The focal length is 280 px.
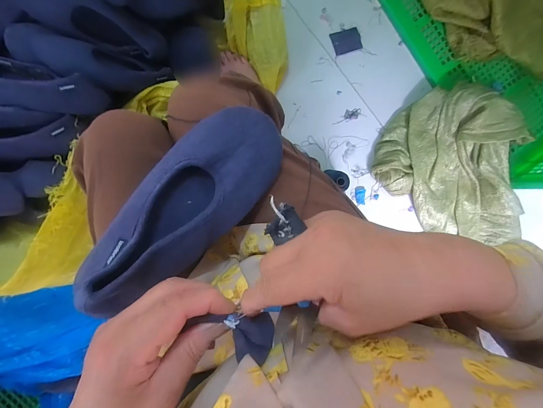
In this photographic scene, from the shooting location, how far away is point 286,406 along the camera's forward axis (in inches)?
5.99

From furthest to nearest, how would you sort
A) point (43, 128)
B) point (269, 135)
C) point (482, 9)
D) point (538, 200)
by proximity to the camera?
point (538, 200) > point (482, 9) > point (43, 128) > point (269, 135)

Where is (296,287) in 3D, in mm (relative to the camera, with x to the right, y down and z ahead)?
(15, 50, 168)

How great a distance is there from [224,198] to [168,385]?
161mm

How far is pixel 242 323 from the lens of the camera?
8.00 inches

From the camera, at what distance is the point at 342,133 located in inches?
31.43

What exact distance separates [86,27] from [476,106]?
0.899 meters

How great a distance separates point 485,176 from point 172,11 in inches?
35.54

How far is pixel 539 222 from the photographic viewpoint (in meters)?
1.165

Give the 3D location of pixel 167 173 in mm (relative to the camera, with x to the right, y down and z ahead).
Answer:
(-103, -30, 280)

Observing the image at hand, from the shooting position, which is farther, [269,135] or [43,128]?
[43,128]

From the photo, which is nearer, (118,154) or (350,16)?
(118,154)

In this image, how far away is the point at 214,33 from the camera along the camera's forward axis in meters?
0.728

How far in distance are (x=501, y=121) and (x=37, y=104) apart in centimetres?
102.2

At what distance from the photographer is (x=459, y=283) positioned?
6.69 inches

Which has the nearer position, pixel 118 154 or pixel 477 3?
pixel 118 154

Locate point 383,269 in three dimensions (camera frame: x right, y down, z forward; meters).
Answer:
(0.066, 0.039, 0.167)

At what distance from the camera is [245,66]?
0.747 m

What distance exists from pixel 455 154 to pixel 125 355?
0.873 metres

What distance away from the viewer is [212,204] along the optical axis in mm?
283

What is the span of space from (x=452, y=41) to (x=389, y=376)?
2.994 ft

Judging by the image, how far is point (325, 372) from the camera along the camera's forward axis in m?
0.167

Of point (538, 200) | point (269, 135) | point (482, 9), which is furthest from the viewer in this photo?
point (538, 200)
